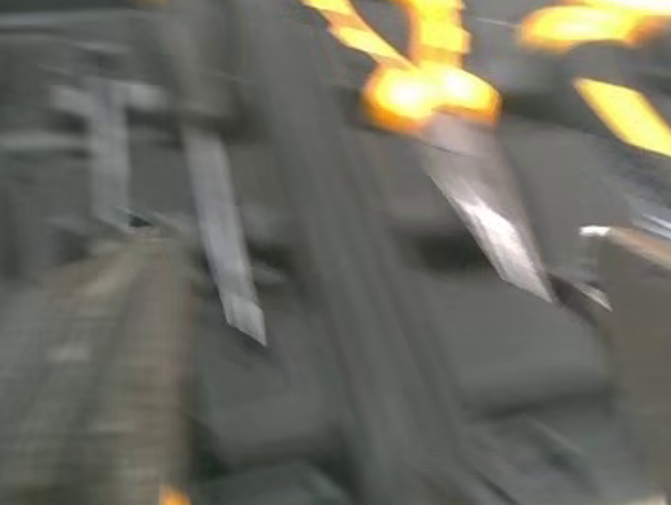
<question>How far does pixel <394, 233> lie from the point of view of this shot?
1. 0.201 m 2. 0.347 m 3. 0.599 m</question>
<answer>1.</answer>
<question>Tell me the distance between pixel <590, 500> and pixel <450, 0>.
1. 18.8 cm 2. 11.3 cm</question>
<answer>1.</answer>
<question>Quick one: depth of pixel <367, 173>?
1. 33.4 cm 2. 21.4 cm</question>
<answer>2.</answer>
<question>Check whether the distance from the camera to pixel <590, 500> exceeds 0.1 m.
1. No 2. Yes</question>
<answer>2.</answer>
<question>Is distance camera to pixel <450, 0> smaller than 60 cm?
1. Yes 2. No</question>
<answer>1.</answer>
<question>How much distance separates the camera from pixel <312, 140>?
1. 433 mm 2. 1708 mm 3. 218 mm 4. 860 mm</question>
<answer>3.</answer>
